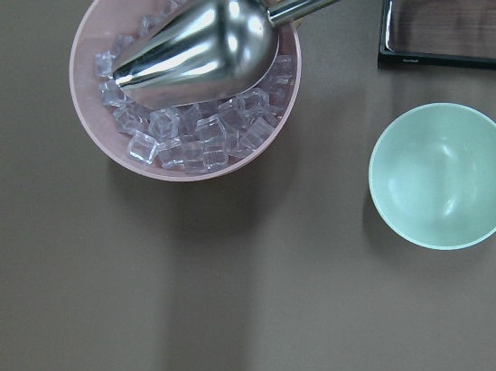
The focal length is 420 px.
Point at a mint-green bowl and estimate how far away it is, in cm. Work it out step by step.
Pixel: (444, 171)
Edges: (444, 103), (444, 249)
Span in the image = 249 − 103 = 146 px
Real span ≈ 13.6 cm
Depth = focal length × real span ÷ span in the image = 420 × 13.6 ÷ 146 = 39.1 cm
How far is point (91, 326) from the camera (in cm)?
43.6
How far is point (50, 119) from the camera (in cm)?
45.5
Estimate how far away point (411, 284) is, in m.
0.43
